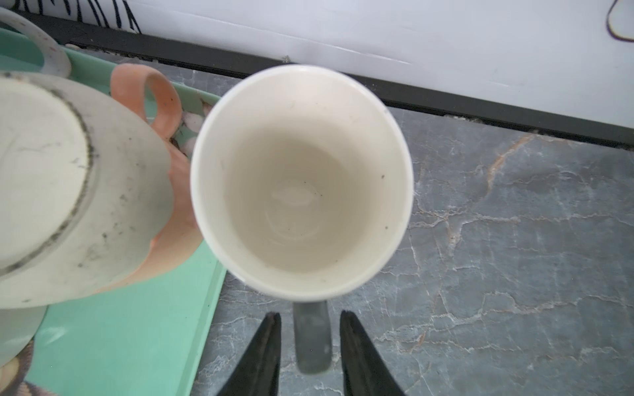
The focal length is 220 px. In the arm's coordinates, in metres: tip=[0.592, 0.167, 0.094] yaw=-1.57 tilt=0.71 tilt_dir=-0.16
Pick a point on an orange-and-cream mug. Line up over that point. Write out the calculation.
Orange-and-cream mug: pixel (68, 185)
Where the gripper would land: (311, 323)
Gap right in the picture ~ -0.085 m
Gap up in the picture ~ 0.047 m
Picture right, in the arm's axes = (cos(yaw), sin(yaw)) = (cos(-1.57), sin(-1.57)) = (0.001, -1.000)
Picture up, in the arm's axes = (-sin(yaw), cos(yaw)) = (1.000, 0.001)
Move = gap right * picture right + gap up * picture up = -0.085 * (0.001, -1.000) + 0.047 * (1.000, 0.001) = (0.047, 0.085) m
Target = tip + move = (0.592, 0.167) + (0.047, 0.085) = (0.639, 0.252) m
Length of the move = sqrt(0.047**2 + 0.085**2) = 0.097 m
Already lined up (within 0.02 m)? 0.097 >= 0.02, so no
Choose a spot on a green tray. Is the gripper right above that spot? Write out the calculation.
Green tray: pixel (137, 336)
Where the gripper would land: (311, 323)
Gap right in the picture ~ -0.107 m
Gap up in the picture ~ -0.024 m
Picture right, in the arm's axes = (cos(yaw), sin(yaw)) = (cos(-1.57), sin(-1.57)) = (0.001, -1.000)
Picture up, in the arm's axes = (-sin(yaw), cos(yaw)) = (1.000, 0.001)
Move = gap right * picture right + gap up * picture up = -0.107 * (0.001, -1.000) + (-0.024) * (1.000, 0.001) = (-0.024, 0.107) m
Target = tip + move = (0.592, 0.167) + (-0.024, 0.107) = (0.568, 0.274) m
Length of the move = sqrt((-0.024)**2 + 0.107**2) = 0.110 m
Lined up (within 0.02 m)? 0.110 >= 0.02, so no
